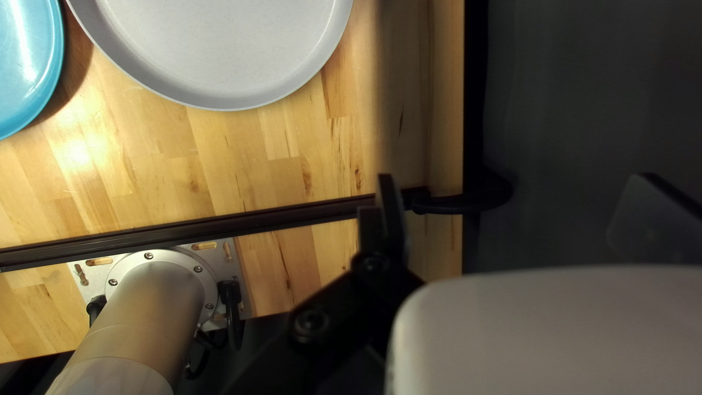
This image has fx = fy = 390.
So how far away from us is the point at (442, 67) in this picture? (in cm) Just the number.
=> 40.8
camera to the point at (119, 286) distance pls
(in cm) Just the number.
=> 41.1
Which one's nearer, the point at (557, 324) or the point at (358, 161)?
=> point at (557, 324)
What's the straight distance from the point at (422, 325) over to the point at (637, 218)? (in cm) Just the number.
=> 11.0
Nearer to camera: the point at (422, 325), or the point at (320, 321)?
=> point at (422, 325)
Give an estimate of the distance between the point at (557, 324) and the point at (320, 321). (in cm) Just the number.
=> 5.0
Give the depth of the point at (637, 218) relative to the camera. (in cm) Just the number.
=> 13.5
